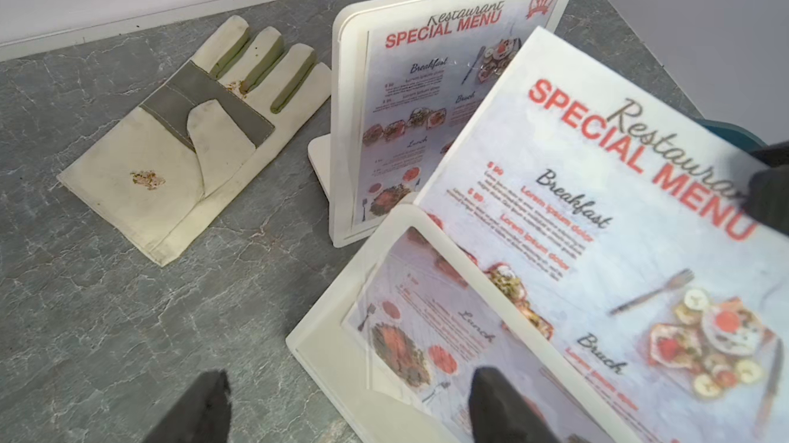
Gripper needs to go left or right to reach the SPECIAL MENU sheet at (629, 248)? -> right
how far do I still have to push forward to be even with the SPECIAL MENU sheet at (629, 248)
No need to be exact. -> 0.05 meters
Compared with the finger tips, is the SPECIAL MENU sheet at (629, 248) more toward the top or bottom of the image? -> top
